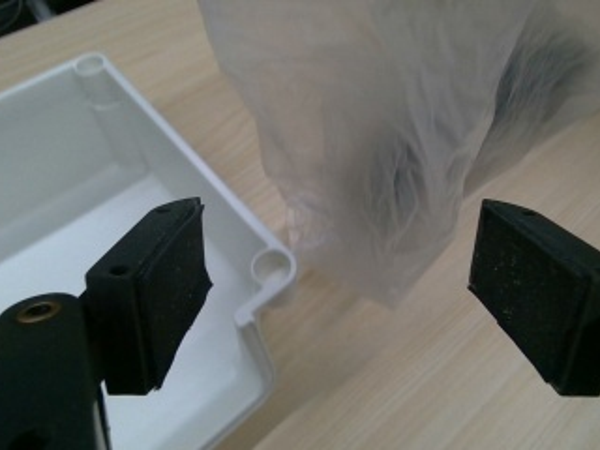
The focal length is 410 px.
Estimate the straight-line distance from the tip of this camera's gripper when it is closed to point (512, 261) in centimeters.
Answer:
4.1

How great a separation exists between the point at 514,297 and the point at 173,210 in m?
0.08

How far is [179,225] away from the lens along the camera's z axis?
0.291 ft

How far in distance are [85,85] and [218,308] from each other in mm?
156

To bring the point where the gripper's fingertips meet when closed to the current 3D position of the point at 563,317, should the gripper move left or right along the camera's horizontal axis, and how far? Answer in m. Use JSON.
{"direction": "right", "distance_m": 0.036}

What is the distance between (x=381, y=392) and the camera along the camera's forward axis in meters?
0.22

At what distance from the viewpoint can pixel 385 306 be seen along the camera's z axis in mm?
240

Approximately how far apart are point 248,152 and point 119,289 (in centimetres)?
24.6

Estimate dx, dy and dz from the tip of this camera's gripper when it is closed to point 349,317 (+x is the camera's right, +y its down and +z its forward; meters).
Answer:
(0.016, 0.048, 0.126)

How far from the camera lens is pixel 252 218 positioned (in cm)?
18.2

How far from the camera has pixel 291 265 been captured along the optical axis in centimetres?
16.9

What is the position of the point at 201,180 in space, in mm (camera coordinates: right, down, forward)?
(-49, -22, 204)

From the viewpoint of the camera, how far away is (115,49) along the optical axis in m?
0.38

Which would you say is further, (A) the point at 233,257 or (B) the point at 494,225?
(A) the point at 233,257

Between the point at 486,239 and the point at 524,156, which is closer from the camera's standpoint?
the point at 486,239

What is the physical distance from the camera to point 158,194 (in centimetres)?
28.7

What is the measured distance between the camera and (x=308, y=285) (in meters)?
0.25

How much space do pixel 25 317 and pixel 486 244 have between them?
97 mm

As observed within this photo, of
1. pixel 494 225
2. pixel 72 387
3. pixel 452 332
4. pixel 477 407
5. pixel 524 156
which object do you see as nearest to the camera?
pixel 72 387

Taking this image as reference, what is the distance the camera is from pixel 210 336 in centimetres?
23.5

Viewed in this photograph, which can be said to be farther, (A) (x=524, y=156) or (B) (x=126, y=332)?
(A) (x=524, y=156)

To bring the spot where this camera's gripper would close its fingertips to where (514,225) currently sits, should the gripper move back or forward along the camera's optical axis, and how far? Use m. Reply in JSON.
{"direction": "back", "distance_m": 0.024}

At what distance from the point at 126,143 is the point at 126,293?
0.24 meters

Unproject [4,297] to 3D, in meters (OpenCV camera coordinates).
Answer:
(-0.180, 0.044, 0.250)

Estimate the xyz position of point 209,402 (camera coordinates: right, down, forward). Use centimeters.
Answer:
(-4.8, 9.4, 21.6)

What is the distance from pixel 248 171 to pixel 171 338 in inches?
8.81

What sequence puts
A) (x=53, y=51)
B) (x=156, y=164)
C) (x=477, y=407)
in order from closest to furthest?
(x=477, y=407) < (x=156, y=164) < (x=53, y=51)
